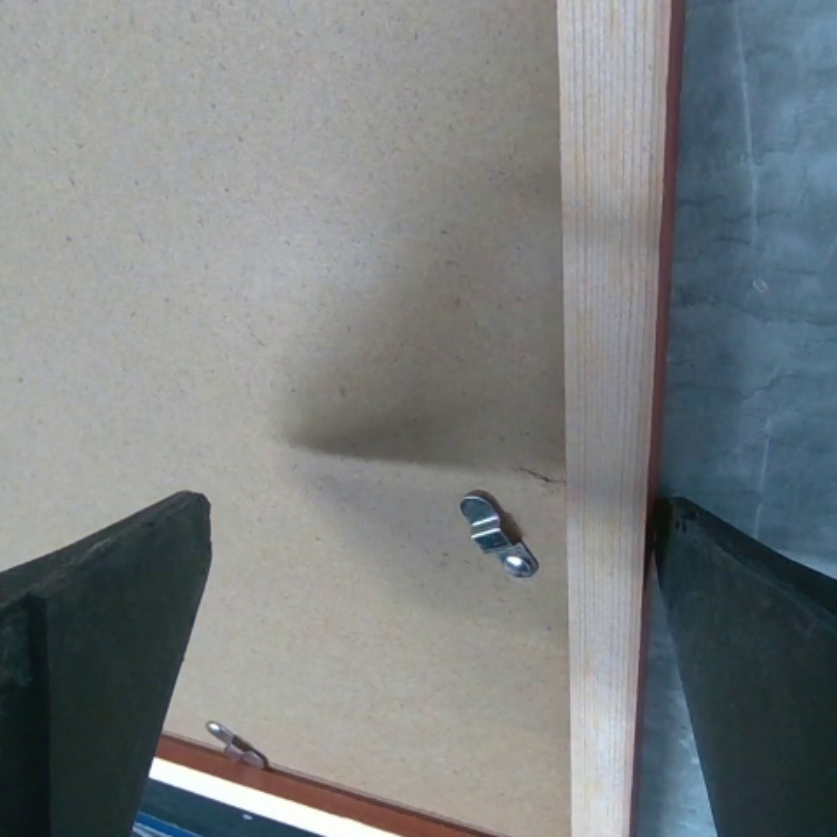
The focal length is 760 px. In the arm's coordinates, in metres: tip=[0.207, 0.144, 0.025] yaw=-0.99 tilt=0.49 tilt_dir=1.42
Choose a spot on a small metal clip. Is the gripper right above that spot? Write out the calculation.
Small metal clip: at (490, 536)
Where the gripper would land: (451, 474)
Error right in the picture: about 0.009 m
Error up in the picture: about -0.013 m
Picture right, in the arm's axes = (cos(yaw), sin(yaw)) = (cos(-0.99), sin(-0.99)) = (0.549, -0.836)
Picture up, in the arm's axes = (-sin(yaw), cos(yaw)) = (0.836, 0.549)
Move = error right * picture right + error up * picture up = 0.009 * (0.549, -0.836) + (-0.013) * (0.836, 0.549) = (-0.006, -0.015) m
Target = tip + move = (0.207, 0.144) + (-0.006, -0.015) = (0.201, 0.129) m
Distance to move = sqrt((-0.006)^2 + (-0.015)^2) = 0.016 m
Lined up (within 0.02 m)? 0.016 < 0.02, so yes
